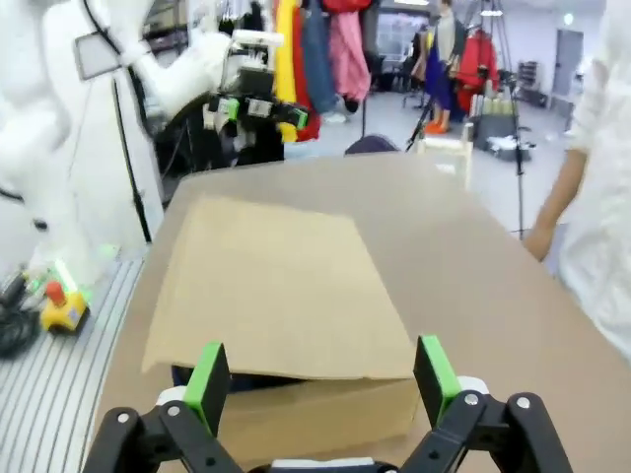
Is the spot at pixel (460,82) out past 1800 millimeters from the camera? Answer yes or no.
Yes.
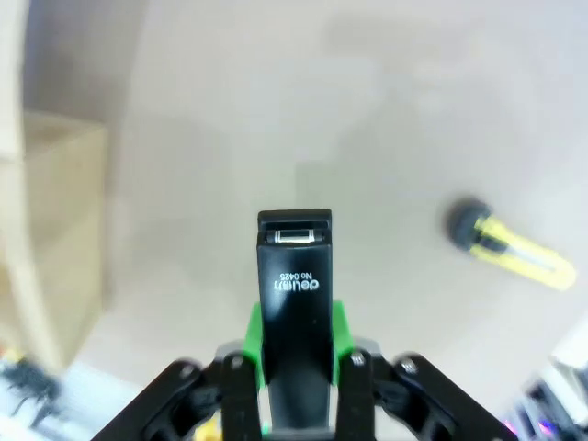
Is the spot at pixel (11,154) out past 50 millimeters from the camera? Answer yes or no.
Yes.
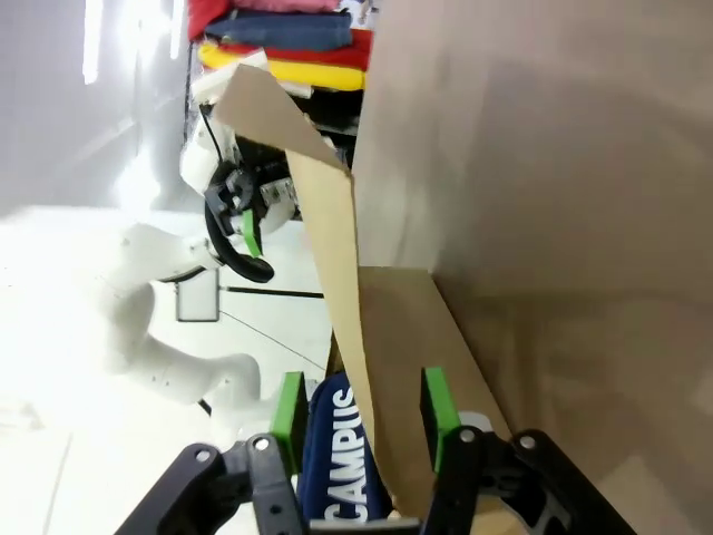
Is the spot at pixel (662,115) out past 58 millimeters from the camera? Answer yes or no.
Yes.
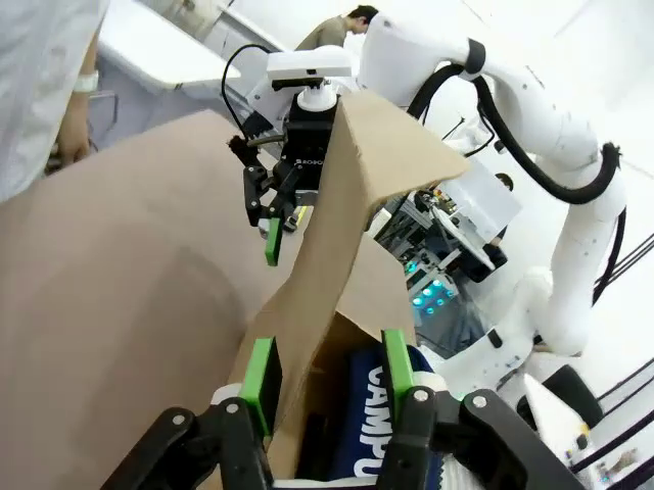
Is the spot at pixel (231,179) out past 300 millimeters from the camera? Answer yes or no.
Yes.
